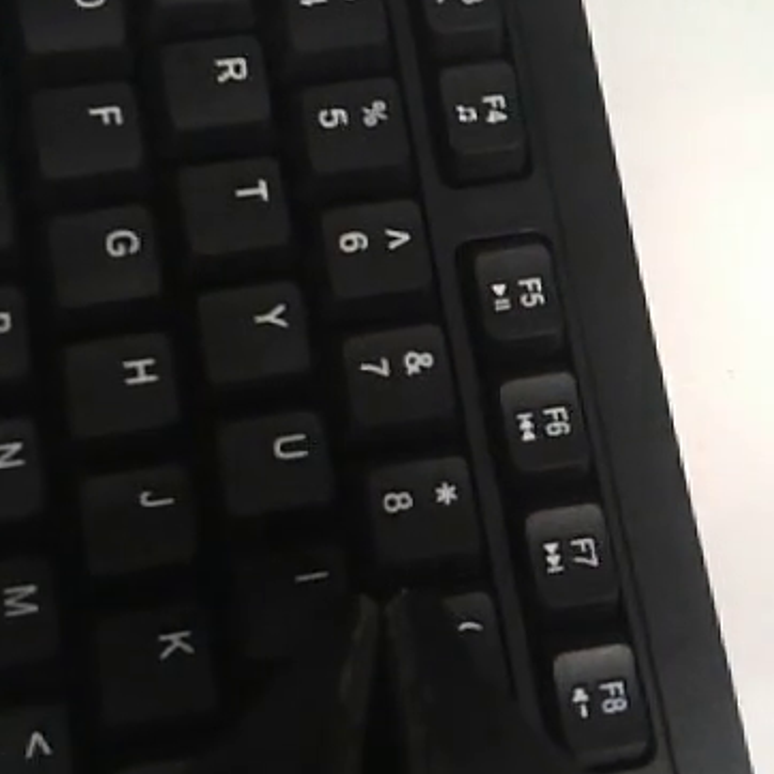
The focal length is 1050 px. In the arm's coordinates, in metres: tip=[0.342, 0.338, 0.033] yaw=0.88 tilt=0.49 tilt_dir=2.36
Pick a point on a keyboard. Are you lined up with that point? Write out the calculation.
Keyboard: at (114, 281)
Spot straight below the gripper: (366, 702)
Offset right in the image: about -0.035 m
Offset up in the image: about 0.057 m
Image right, in the arm's axes = (cos(yaw), sin(yaw)) = (cos(0.88), sin(0.88)) = (0.637, 0.771)
Image up, in the arm's axes = (-sin(yaw), cos(yaw)) = (-0.771, 0.637)
Move = offset right * image right + offset up * image up = -0.035 * (0.637, 0.771) + 0.057 * (-0.771, 0.637) = (-0.066, 0.009) m
New position = tip + move = (0.342, 0.338) + (-0.066, 0.009) = (0.276, 0.347) m
Length of the move = sqrt((-0.066)^2 + 0.009^2) = 0.067 m
Lined up (within 0.02 m)? 0.067 >= 0.02, so no
